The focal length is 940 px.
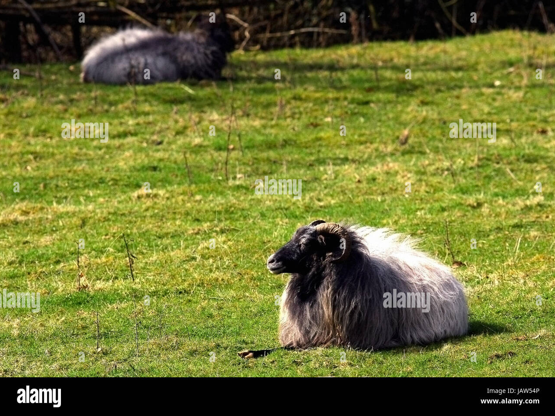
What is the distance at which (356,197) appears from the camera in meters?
15.9

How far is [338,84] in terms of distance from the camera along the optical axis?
22.7 m

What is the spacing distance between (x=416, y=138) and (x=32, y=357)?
11.3m

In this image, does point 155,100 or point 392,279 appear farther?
point 155,100

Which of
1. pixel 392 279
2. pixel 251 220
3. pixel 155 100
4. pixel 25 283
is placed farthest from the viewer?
pixel 155 100

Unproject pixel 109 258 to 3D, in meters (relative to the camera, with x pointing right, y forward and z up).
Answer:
(-2.39, 13.31, -0.72)

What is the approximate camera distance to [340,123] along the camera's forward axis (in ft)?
66.0

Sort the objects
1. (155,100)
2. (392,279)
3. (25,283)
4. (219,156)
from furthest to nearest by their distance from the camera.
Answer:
(155,100)
(219,156)
(25,283)
(392,279)

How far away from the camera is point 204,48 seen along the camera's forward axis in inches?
913

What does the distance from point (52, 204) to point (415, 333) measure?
324 inches

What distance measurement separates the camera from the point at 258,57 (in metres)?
26.3

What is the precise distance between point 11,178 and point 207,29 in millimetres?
8423

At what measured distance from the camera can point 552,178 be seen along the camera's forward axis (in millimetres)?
16700

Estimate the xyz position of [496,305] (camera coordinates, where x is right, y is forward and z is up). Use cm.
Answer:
(259, 1107, -115)

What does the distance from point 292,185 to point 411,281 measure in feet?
22.7

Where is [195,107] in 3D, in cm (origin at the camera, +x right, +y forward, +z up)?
(-185, 2110, 226)

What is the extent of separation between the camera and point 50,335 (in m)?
10.5

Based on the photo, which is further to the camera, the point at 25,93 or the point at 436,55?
the point at 436,55

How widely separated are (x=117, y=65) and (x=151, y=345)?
573 inches

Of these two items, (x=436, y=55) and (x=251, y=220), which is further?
(x=436, y=55)

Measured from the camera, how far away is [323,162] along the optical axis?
59.0 ft

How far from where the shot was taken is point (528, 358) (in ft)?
29.6

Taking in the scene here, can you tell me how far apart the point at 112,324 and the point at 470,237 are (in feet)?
19.0
